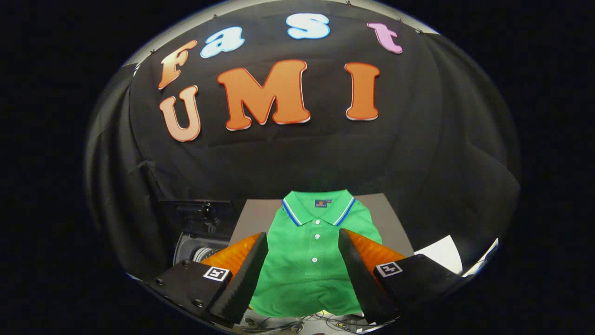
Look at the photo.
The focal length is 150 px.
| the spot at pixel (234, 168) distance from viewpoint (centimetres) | 77 |
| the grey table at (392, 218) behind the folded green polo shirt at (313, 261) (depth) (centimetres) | 10 |
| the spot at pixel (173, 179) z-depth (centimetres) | 80 |
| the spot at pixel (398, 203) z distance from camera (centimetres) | 95 |
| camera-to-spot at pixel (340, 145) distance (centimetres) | 72 |
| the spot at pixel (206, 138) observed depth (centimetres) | 67 |
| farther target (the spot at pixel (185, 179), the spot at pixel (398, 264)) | spot at pixel (185, 179) |
